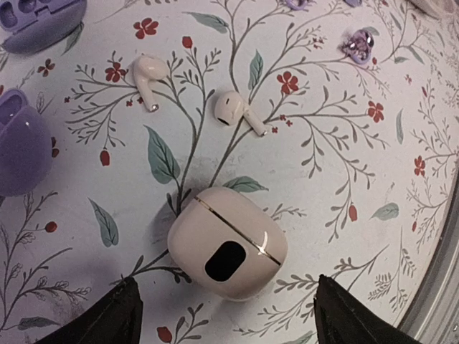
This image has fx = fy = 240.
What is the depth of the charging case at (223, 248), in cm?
10.6
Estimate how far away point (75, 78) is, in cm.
11.8
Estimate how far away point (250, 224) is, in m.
0.105
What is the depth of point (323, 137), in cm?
14.2
